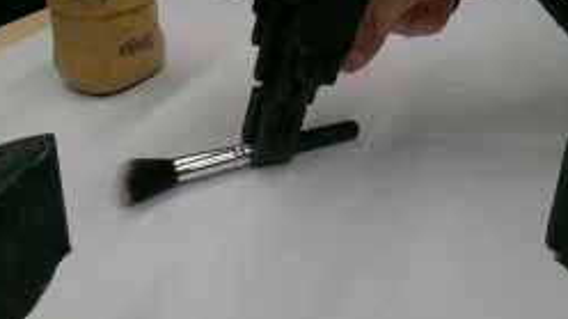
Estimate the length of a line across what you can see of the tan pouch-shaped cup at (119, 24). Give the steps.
Real size ≈ 7.2 cm
Edges: (54, 34), (156, 19)
Apparent size = √((156 - 54)² + (34 - 19)²) = 103 px
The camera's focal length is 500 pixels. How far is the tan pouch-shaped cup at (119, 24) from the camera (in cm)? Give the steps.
Depth = focal length × real size / apparent size = 500 × 7.2 / 103 = 35.0 cm
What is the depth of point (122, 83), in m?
0.365
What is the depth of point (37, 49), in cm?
43.9
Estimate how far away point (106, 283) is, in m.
0.225
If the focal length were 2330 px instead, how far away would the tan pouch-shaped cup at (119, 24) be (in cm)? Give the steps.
Depth = focal length × real size / apparent size = 2330 × 7.2 / 103 = 162.9 cm
